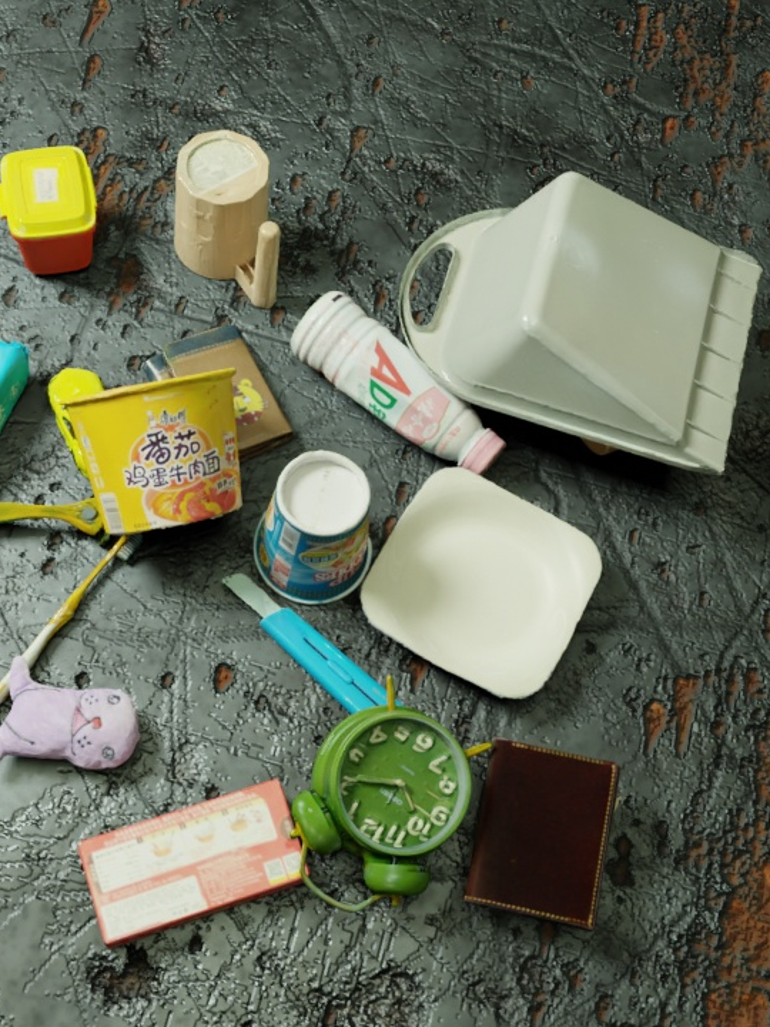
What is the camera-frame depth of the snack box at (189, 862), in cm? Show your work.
Opposite edges: (89, 894), (293, 827)
Real size across the view ≈ 15.4 cm
Apparent size = √((293 − 89)² + (894 − 827)²) = 215 px
Focal length ≈ 1310 px
Depth = focal length × real size ÷ apparent size = 1310 × 15.4 ÷ 215 = 93.8 cm
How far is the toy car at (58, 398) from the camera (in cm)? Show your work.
Opposite edges: (96, 373), (80, 471)
Real size across the view ≈ 8.2 cm
Apparent size = √((96 − 80)² + (471 − 373)²) = 99 px
Depth = focal length × real size ÷ apparent size = 1310 × 8.2 ÷ 99 = 108.5 cm
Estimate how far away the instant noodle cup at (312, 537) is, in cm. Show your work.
Opposite edges: (312, 451), (312, 605)
Real size across the view ≈ 12.0 cm
Apparent size = 605 − 451 = 154 px
Depth = focal length × real size ÷ apparent size = 1310 × 12.0 ÷ 154 = 102.1 cm
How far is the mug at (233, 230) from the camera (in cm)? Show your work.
Opposite edges: (254, 140), (249, 301)
Real size across the view ≈ 13.9 cm
Apparent size = √((254 − 249)² + (301 − 140)²) = 161 px
Depth = focal length × real size ÷ apparent size = 1310 × 13.9 ÷ 161 = 113.1 cm
